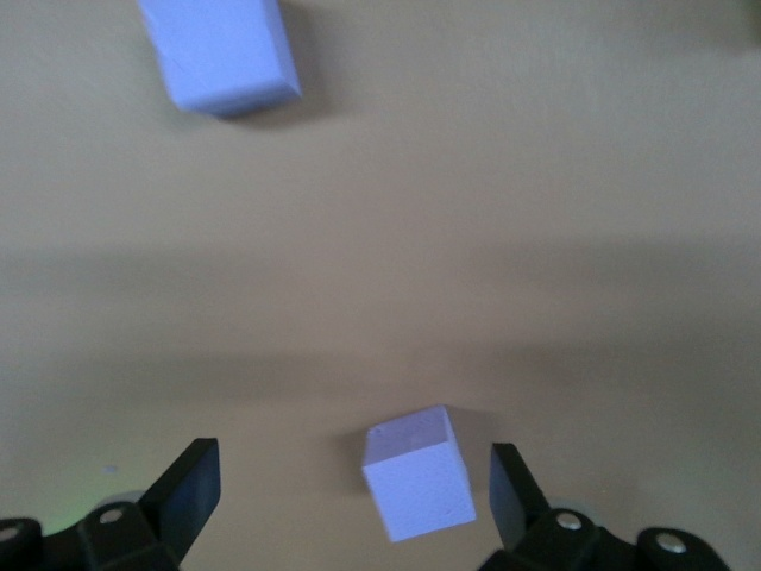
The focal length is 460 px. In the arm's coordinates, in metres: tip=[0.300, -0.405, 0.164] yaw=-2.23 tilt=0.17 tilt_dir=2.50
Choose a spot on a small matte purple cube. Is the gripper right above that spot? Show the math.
Small matte purple cube: pixel (413, 466)
Where the gripper would land: (368, 315)
Gap right in the picture ≈ 0.029 m
Gap up in the picture ≈ -0.083 m
Picture right, in the arm's axes = (cos(yaw), sin(yaw)) = (cos(-2.23), sin(-2.23)) = (-0.612, -0.790)
Picture up, in the arm's axes = (-sin(yaw), cos(yaw)) = (0.790, -0.612)
Move = gap right * picture right + gap up * picture up = 0.029 * (-0.612, -0.790) + (-0.083) * (0.790, -0.612) = (-0.083, 0.028) m
New position = tip + move = (0.300, -0.405) + (-0.083, 0.028) = (0.217, -0.377) m
Length of the move = sqrt((-0.083)^2 + 0.028^2) = 0.088 m
Lined up (within 0.02 m)? 0.088 >= 0.02, so no
